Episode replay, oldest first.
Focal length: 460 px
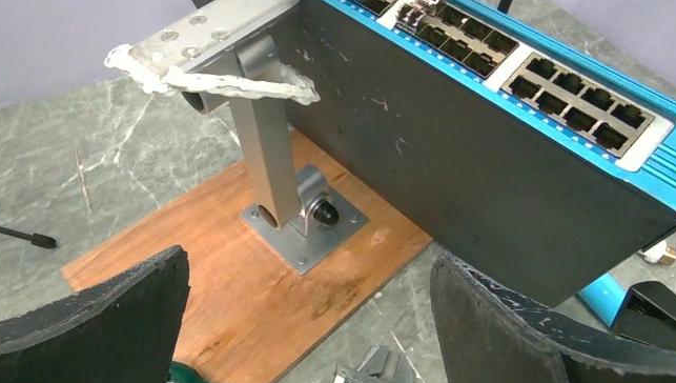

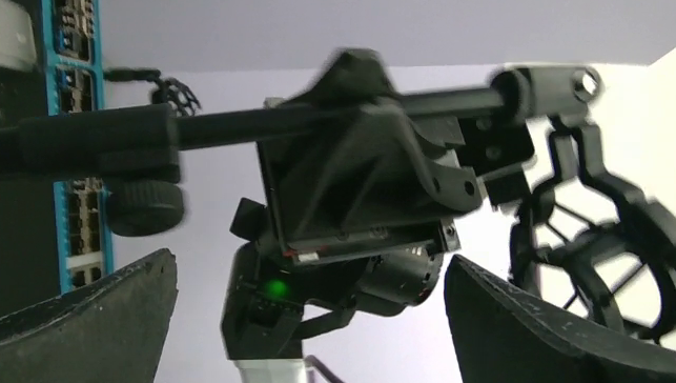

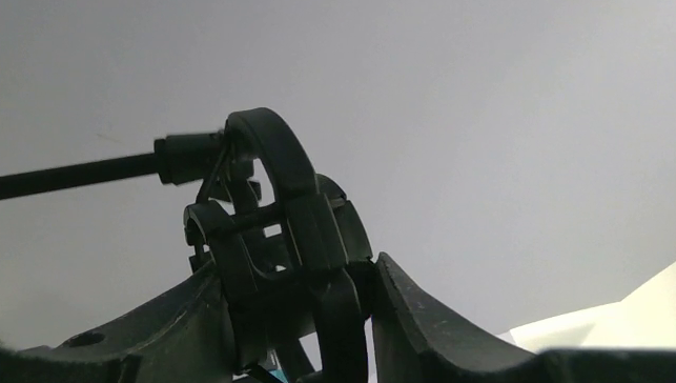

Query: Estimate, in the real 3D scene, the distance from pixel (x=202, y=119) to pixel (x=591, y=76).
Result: around 40.1 centimetres
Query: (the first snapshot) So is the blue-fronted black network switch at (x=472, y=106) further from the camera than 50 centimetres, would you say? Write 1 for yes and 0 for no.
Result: 0
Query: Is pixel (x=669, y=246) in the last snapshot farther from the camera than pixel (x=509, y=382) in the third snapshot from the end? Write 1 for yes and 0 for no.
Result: 1
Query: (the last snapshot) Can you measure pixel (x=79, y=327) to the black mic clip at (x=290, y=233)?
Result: around 54.3 centimetres
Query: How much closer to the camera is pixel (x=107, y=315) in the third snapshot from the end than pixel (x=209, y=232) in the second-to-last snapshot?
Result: 84.3 centimetres
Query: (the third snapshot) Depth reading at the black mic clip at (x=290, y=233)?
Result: around 11.8 centimetres
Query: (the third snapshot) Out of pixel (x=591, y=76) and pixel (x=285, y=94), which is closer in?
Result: pixel (x=285, y=94)
